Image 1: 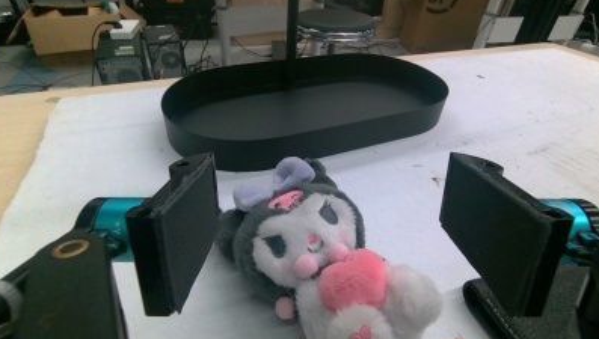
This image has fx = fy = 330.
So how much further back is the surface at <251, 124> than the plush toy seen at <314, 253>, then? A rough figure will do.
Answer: Roughly 0.18 m.
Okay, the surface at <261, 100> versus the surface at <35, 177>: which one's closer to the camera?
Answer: The surface at <35, 177> is closer to the camera.
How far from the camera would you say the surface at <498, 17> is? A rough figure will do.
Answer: Estimated at 2.01 m.
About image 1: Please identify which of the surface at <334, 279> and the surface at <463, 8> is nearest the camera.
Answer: The surface at <334, 279> sits closer.
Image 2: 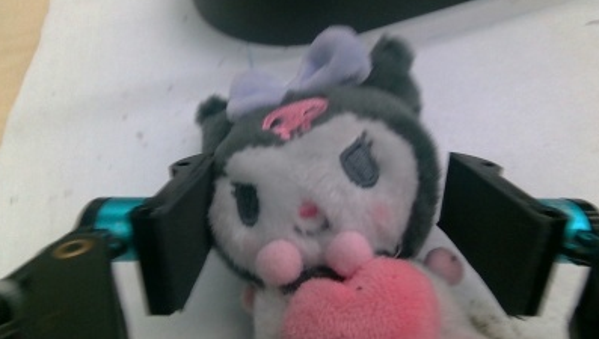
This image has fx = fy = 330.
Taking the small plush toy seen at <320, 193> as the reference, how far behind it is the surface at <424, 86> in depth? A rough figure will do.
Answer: 0.08 m.
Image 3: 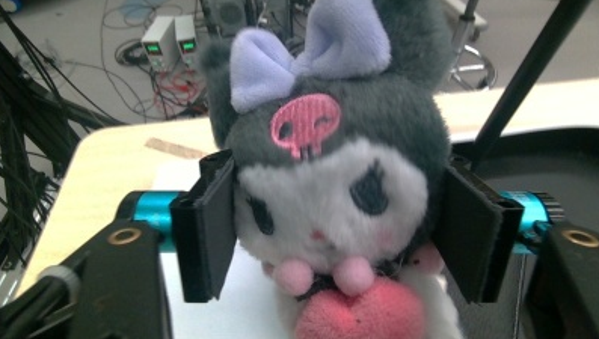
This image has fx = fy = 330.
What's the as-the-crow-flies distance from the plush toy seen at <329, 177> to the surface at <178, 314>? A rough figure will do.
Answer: I get 0.17 m.
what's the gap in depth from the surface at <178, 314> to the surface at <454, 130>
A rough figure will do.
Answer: 0.11 m.
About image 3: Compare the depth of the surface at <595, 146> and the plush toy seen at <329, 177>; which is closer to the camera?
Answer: The plush toy seen at <329, 177> is in front.
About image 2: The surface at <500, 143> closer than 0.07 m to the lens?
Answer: no
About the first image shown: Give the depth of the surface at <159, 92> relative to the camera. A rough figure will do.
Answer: 0.38 m.
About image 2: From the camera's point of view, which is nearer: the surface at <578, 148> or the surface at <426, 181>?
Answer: It's the surface at <426, 181>.
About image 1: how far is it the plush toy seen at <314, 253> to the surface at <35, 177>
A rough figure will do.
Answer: Best guess: 0.23 m.
